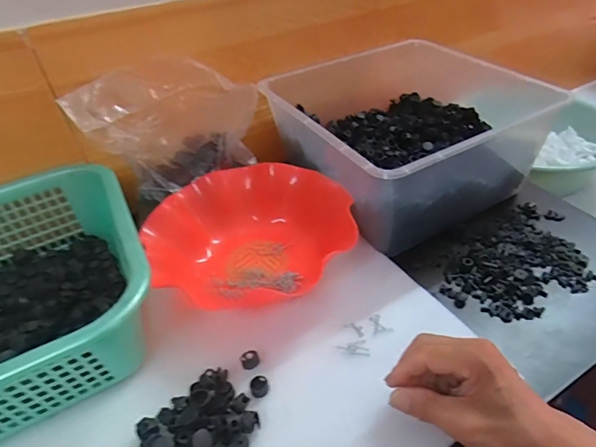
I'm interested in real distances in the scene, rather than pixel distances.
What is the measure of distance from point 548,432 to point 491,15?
1196mm

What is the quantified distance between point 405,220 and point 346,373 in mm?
176

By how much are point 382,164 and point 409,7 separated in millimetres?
1047

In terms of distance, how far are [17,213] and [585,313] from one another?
0.65 metres

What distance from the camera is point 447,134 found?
63.2 cm

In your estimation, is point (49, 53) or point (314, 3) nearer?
point (49, 53)

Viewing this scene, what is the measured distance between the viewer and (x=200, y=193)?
1.777 ft

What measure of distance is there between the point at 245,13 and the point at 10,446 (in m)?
0.52

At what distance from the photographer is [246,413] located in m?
0.36

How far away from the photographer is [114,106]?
0.54 m

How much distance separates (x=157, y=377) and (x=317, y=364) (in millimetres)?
148

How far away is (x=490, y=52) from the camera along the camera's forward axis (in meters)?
1.32

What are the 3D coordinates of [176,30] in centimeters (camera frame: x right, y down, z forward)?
(-14.2, -22.9, 52.8)

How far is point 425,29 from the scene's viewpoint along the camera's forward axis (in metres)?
1.46

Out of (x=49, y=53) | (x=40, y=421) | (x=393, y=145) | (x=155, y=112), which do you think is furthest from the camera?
(x=393, y=145)

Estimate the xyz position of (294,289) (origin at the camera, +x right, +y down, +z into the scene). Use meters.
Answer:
(-0.003, 0.071, 0.467)

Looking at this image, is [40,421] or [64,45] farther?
[64,45]

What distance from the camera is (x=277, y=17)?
58.3cm

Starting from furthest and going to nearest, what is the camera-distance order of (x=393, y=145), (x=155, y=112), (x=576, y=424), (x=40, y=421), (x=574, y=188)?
(x=574, y=188) > (x=393, y=145) > (x=155, y=112) > (x=40, y=421) > (x=576, y=424)

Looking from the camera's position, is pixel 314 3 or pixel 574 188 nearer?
pixel 314 3

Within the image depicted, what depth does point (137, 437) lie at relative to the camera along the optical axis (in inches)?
14.49

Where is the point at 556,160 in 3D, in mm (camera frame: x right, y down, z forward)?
(443, -107, 703)

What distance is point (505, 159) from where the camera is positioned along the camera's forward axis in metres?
0.62
